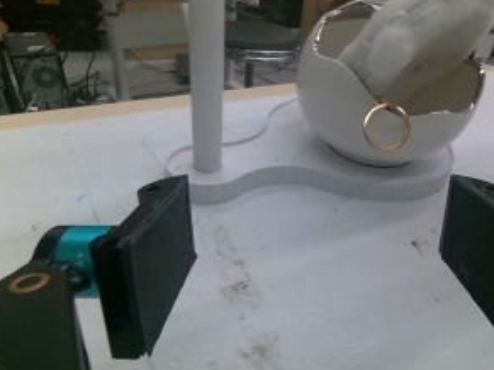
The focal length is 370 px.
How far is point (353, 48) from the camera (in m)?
0.23
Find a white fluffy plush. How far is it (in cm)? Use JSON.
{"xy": [428, 28], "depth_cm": 21.0}
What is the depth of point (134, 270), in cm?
7.0
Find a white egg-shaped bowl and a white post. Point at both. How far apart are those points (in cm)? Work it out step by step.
White egg-shaped bowl: at (389, 140), depth ≈ 24.1 cm
White post: at (199, 28), depth ≈ 20.7 cm
Gap across the image ≈ 13.0 cm
Depth gap = 24.1 − 20.7 = 3.4 cm
Distance = √(gap across the image² + depth gap²) = √(13.0² + 3.4²) = 13.4 cm
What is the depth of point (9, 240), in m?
0.20
